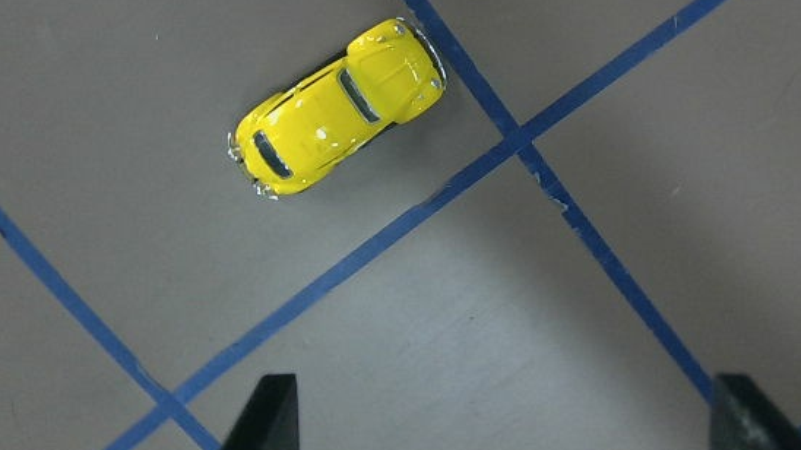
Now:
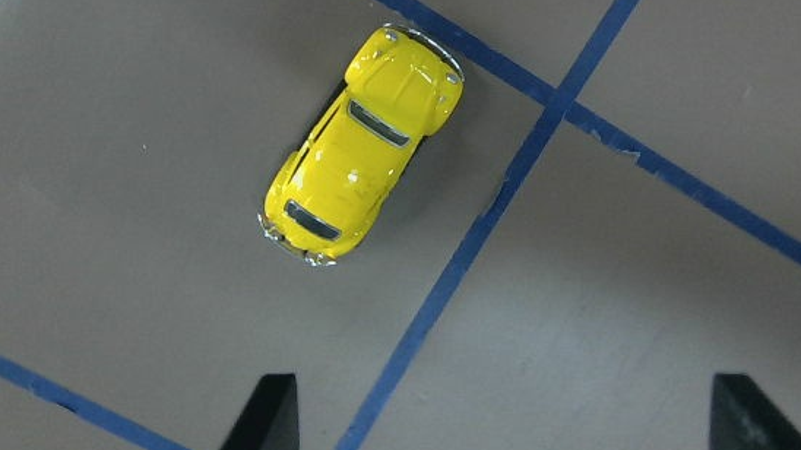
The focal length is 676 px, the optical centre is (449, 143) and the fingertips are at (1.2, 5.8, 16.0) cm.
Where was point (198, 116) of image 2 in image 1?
[211, 31]
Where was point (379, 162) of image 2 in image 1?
[347, 128]
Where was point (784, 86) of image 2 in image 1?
[708, 196]
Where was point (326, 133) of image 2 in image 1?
[313, 88]
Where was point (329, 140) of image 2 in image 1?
[313, 94]
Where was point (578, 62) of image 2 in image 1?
[546, 111]
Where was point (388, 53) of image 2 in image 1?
[390, 42]
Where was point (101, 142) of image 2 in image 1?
[121, 20]
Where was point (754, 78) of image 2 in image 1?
[686, 181]
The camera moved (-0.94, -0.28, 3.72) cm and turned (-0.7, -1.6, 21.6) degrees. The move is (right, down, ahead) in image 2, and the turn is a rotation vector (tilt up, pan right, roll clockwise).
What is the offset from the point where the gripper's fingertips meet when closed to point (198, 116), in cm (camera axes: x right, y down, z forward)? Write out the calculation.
Same point in image 1: (211, 31)
Lens distortion: small
Without the rotation = (211, 31) rotated by (0.7, 1.6, -21.6) degrees = (206, 115)
Disparity in x = 206 - 198 = 8 px, too small to triangulate
Estimated depth ≈ 29.4 cm
Right of the camera = (x - centre x) · depth / focal length = (198 - 449) · 29.4 / 676 = -10.9 cm
Down from the camera = (y - centre y) · depth / focal length = (116 - 143) · 29.4 / 676 = -1.2 cm
From the fingertips = (right, down, depth) - fingertips = (-10.9, -1.2, 29.4) - (1.2, 5.8, 16.0) = (-12.1, -7.0, 13.4) cm
Between the fingers? no
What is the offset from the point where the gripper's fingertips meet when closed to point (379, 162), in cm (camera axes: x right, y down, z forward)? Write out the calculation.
Same point in image 1: (347, 128)
Lens distortion: small, but the shift is too small to rely on once the turn is undone
Estimated depth ≈ 27.7 cm
Right of the camera = (x - centre x) · depth / focal length = (379 - 449) · 27.7 / 676 = -2.9 cm
Down from the camera = (y - centre y) · depth / focal length = (162 - 143) · 27.7 / 676 = 0.8 cm
From the fingertips = (right, down, depth) - fingertips = (-2.9, 0.8, 27.7) - (1.2, 5.8, 16.0) = (-4.1, -5.0, 11.7) cm
Between the fingers? no
